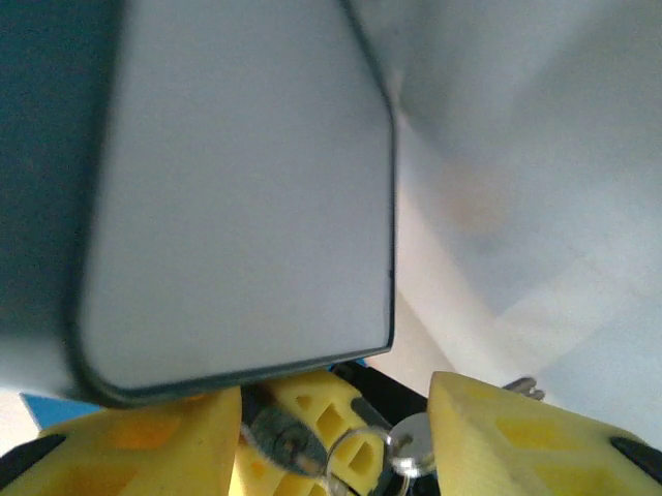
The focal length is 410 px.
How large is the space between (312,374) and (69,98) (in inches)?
4.28

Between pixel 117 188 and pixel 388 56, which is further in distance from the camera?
pixel 388 56

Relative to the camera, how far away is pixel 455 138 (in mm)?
172

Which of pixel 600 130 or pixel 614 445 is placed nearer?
pixel 614 445

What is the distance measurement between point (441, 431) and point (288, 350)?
4.1 centimetres

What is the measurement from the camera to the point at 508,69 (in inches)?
4.52

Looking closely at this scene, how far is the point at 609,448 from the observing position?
6.1 cm

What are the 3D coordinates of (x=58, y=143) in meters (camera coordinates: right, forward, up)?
(-0.041, 0.061, 0.016)

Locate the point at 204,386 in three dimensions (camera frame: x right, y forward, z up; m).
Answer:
(-0.024, 0.078, -0.027)

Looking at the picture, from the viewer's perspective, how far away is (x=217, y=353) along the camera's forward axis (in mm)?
81

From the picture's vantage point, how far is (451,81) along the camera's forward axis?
0.146 m

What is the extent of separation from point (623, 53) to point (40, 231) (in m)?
0.111

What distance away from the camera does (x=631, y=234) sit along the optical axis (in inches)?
4.42

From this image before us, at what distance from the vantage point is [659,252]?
0.107 meters

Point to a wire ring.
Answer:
(356, 455)

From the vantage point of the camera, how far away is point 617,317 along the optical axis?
0.146 meters

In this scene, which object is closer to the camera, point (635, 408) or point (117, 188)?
point (117, 188)

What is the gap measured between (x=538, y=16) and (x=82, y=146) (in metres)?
0.100
